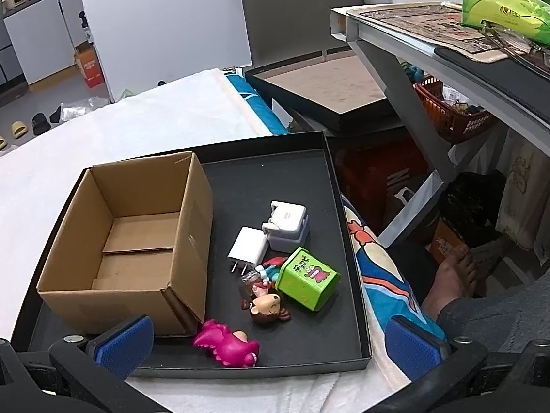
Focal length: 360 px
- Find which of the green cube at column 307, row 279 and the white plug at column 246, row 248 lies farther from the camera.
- The white plug
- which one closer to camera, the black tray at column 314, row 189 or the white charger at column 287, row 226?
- The white charger
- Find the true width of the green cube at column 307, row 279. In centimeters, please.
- 5.7 cm
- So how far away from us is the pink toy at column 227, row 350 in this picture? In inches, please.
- 12.6 in
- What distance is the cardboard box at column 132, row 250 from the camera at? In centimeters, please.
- 43.8 cm
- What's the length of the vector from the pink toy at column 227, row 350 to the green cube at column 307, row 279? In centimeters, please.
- 10.1 cm
